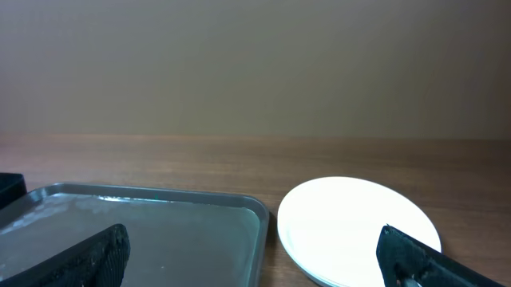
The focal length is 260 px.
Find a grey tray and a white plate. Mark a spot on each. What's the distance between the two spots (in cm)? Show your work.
Grey tray: pixel (197, 230), depth: about 35.8 cm
White plate: pixel (336, 210), depth: about 38.0 cm
Gap in the image plane: about 20.1 cm
Depth gap = 38.0 - 35.8 = 2.2 cm
Distance = sqrt(gap in the image plane^2 + depth gap^2) = sqrt(20.1^2 + 2.2^2) = 20.2 cm
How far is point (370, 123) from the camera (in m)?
0.594
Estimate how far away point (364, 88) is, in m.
0.563
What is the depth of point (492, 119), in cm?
55.6
